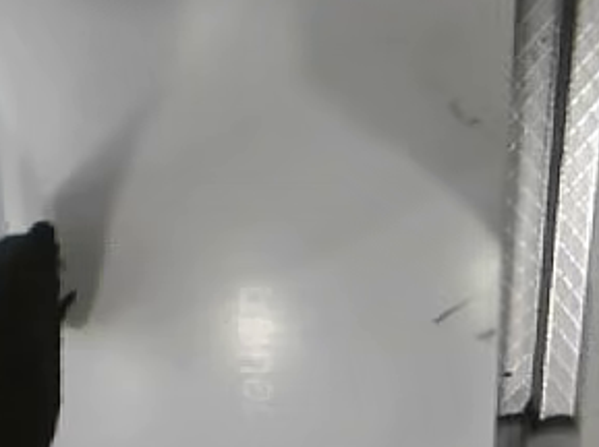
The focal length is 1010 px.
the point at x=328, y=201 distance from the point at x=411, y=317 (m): 0.019
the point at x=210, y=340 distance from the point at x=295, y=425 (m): 0.017
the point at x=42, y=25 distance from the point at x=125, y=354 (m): 0.045
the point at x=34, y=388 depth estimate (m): 0.113
